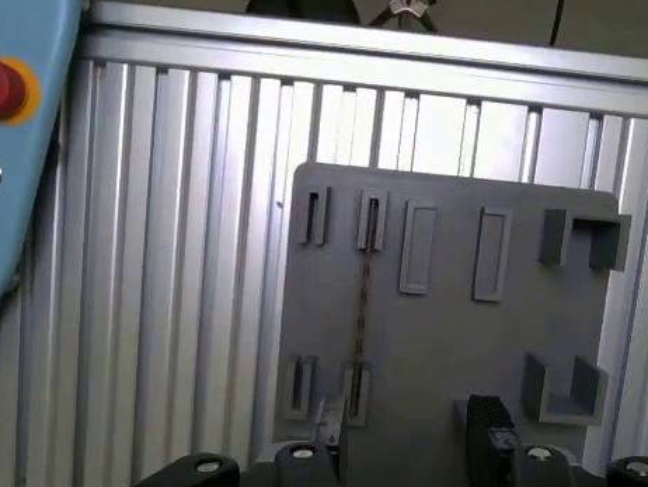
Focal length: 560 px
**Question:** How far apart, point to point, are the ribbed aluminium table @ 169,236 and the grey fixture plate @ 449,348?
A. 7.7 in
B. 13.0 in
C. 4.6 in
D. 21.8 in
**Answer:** A. 7.7 in

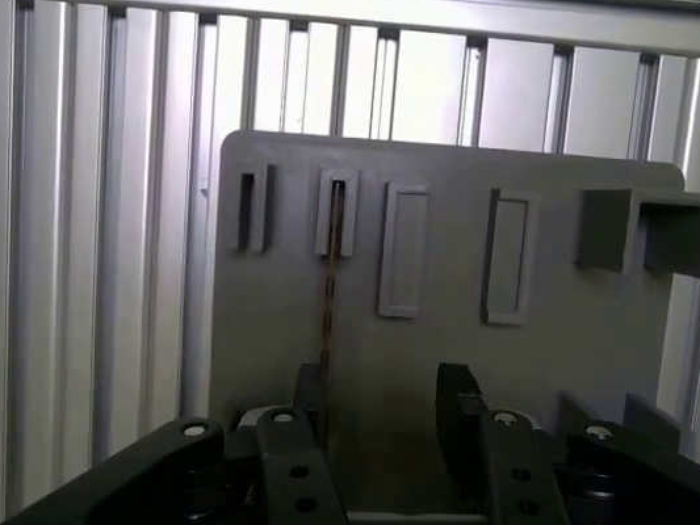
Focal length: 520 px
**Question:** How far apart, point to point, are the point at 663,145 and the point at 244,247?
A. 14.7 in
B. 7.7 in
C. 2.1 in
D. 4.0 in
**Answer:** B. 7.7 in

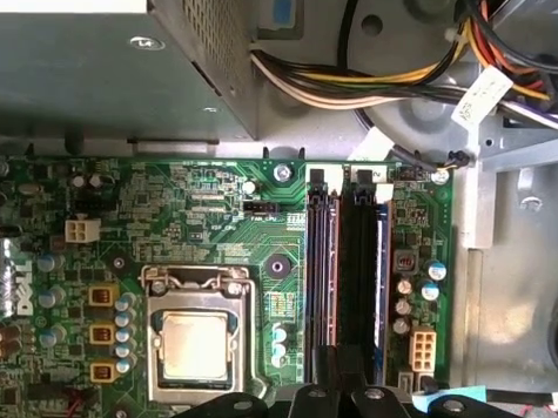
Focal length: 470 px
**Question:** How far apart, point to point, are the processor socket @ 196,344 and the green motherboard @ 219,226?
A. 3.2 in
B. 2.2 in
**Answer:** B. 2.2 in

